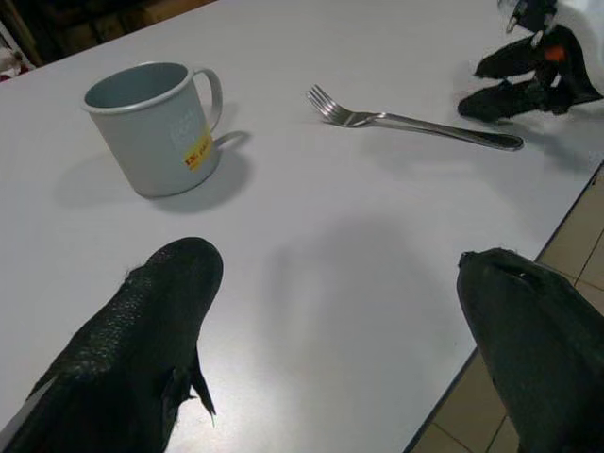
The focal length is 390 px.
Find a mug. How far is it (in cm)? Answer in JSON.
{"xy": [156, 127], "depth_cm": 25.4}
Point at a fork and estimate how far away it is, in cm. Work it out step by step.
Position in the image: (415, 122)
Edge pixels: (309, 101), (500, 149)
Size in pixels = √((500 - 309)² + (149 - 101)²) = 197 px
Physical size ≈ 17.2 cm
Distance = focal length · physical size / size in pixels = 390 · 17.2 / 197 = 34.1 cm
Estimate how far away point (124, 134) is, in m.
0.254
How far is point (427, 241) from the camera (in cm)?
24.0
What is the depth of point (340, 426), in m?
0.172
